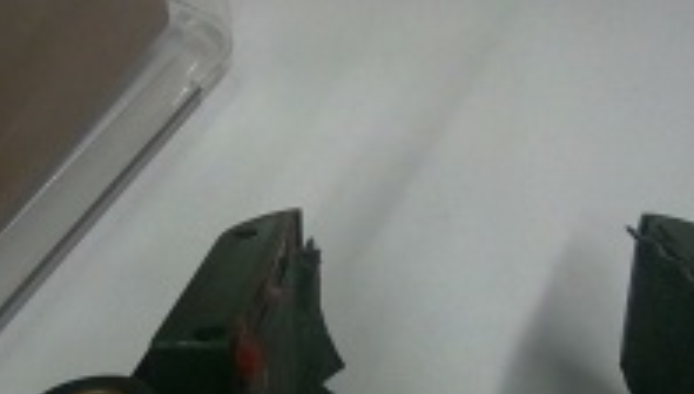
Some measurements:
Q1. Out of the spot at pixel (516, 364) and the spot at pixel (558, 43), which is closer in?
A1. the spot at pixel (516, 364)

Q2. Could you estimate how far the spot at pixel (244, 314) is from the camera? (Unit: metres) A rough figure will do.
A2. approx. 0.07 m

Q3. Range to the spot at pixel (86, 360)? (Unit: metres) A rough figure will do.
A3. approx. 0.11 m

Q4. What's the distance from my viewpoint to the spot at pixel (213, 353)? (Unit: metres) A rough figure will do.
A4. approx. 0.07 m

Q5. Tell me the distance from the viewpoint to the spot at pixel (590, 36). (Unit: metres) A rough figure will do.
A5. approx. 0.15 m

